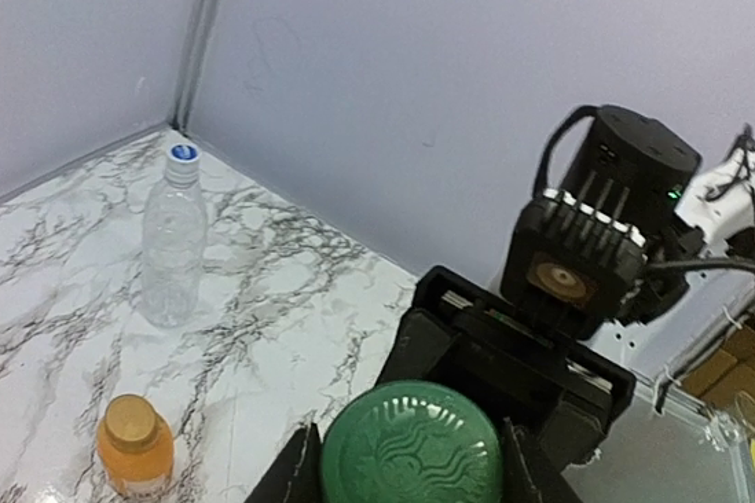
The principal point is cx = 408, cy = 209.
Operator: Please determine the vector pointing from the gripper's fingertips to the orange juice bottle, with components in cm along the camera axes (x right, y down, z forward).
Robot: -19.7, 12.6, 16.5
